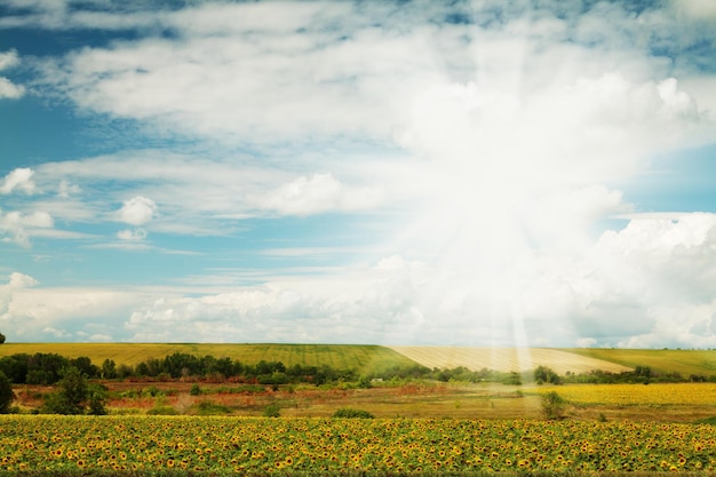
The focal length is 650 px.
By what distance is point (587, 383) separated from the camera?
2539 inches

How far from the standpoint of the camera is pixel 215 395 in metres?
57.5

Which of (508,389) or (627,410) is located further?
(508,389)

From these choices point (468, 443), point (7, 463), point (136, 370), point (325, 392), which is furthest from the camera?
point (136, 370)

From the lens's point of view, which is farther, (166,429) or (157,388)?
(157,388)

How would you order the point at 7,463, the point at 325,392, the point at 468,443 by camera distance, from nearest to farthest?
1. the point at 7,463
2. the point at 468,443
3. the point at 325,392

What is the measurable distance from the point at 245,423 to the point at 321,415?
15.2 m

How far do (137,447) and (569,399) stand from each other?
124 feet

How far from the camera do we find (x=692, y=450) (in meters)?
22.2

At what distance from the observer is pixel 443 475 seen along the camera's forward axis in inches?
717

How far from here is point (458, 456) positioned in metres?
20.8

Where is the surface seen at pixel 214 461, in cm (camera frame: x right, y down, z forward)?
(-449, 698, 2023)

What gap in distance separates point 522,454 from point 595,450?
2560 mm

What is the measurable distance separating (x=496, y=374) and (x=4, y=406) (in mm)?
47247

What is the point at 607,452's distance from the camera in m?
21.6

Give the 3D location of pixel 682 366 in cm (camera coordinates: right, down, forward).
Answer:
(3858, 1524, 7694)

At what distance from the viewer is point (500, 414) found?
1735 inches

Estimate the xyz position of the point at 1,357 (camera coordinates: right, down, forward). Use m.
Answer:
(-42.73, 14.27, 77.56)

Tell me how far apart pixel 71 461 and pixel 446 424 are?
14226 millimetres

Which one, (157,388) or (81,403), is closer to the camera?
(81,403)

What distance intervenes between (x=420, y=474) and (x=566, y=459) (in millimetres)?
5685

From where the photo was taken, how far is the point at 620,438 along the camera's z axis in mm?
23859

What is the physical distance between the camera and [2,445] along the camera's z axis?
71.5 feet
